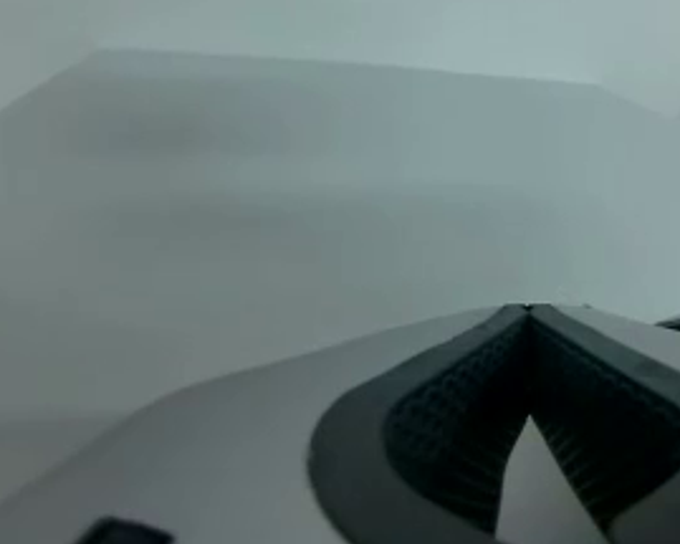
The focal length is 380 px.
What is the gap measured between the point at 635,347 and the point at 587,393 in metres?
0.015

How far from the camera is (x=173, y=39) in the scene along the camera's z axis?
587mm

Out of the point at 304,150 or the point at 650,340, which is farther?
the point at 304,150

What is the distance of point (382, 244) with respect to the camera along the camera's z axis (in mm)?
266

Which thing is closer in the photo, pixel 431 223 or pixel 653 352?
pixel 653 352

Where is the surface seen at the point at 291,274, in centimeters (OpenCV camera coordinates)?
(-2.8, 0.2, 24.6)

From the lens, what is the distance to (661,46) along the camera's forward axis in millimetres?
631

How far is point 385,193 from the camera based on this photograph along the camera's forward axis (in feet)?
1.018

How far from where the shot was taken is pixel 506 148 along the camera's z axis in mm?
379

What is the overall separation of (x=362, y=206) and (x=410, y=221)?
0.128 ft

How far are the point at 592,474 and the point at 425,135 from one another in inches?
14.76

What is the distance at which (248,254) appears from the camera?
25.8cm

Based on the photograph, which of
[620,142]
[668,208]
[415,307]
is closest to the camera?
[415,307]

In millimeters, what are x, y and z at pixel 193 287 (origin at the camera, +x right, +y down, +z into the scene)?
(-82, 11, 238)

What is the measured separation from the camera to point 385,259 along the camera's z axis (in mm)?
255

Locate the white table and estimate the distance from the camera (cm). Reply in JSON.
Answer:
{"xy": [271, 160], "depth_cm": 34.1}

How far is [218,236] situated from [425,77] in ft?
1.630

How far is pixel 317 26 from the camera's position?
58.8 centimetres
